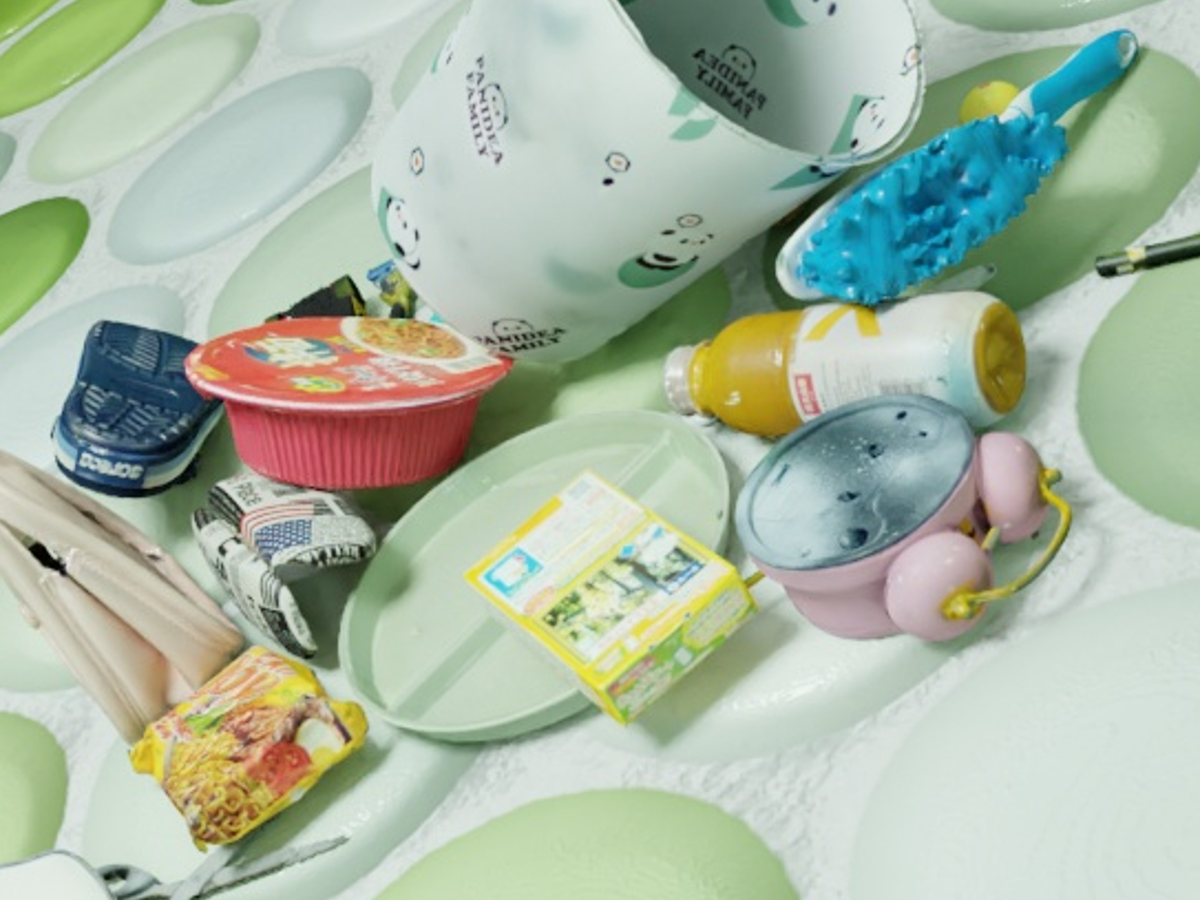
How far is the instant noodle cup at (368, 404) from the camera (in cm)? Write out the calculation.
Edge pixels: (187, 374), (512, 364)
True size ≈ 19.2 cm
Size in the image = √((512 - 187)² + (374 - 364)²) = 325 px
Focal length ≈ 2030 px
Distance = focal length · true size / size in the image = 2030 · 19.2 / 325 = 119.9 cm
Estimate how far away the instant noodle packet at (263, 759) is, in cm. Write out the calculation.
Edge pixels: (190, 836), (358, 704)
True size ≈ 11.2 cm
Size in the image = √((358 - 190)² + (836 - 704)²) = 214 px
Distance = focal length · true size / size in the image = 2030 · 11.2 / 214 = 106.2 cm
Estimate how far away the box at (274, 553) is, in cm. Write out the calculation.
Edge pixels: (215, 482), (362, 565)
True size ≈ 9.6 cm
Size in the image = √((362 - 215)² + (565 - 482)²) = 169 px
Distance = focal length · true size / size in the image = 2030 · 9.6 / 169 = 115.3 cm
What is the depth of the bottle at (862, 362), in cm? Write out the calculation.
Edge pixels: (662, 376), (1027, 356)
True size ≈ 18.7 cm
Size in the image = √((1027 - 662)² + (376 - 356)²) = 366 px
Distance = focal length · true size / size in the image = 2030 · 18.7 / 366 = 103.7 cm
